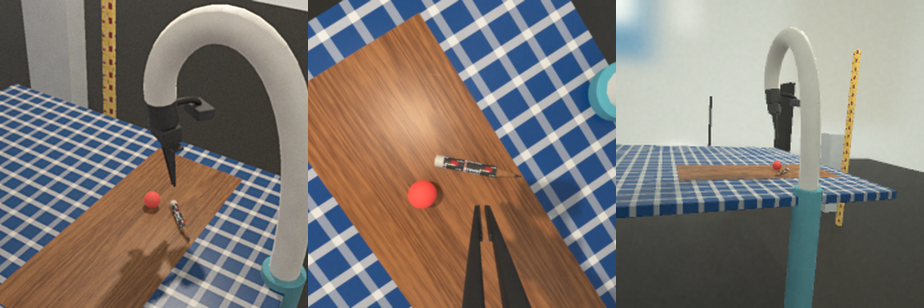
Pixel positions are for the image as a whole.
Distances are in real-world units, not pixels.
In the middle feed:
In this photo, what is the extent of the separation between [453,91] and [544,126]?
15.7 centimetres

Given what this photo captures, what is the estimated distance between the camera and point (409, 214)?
0.276 meters

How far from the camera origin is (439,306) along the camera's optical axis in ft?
0.919

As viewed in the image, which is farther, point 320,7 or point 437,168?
point 320,7

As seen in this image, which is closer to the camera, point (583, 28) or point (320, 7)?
point (583, 28)

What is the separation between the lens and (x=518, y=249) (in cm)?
27.6

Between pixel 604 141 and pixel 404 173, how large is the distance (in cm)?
33.1

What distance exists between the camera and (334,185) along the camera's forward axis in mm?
276

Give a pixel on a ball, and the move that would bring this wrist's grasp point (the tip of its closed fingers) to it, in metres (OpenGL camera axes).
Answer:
(422, 194), offset (-0.071, -0.006, -0.078)

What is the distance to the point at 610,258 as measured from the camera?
0.275 meters

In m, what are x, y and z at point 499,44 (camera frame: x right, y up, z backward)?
(0.059, 0.172, -0.266)

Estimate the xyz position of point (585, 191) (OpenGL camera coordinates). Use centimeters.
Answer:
(20.6, -6.2, -27.2)

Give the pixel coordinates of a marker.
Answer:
(471, 166)

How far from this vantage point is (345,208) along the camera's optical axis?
0.277 metres

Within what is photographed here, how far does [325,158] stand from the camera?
10.82 inches

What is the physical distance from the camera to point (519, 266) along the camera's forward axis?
0.907 ft

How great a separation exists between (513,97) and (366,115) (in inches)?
9.07

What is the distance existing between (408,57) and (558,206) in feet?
1.103
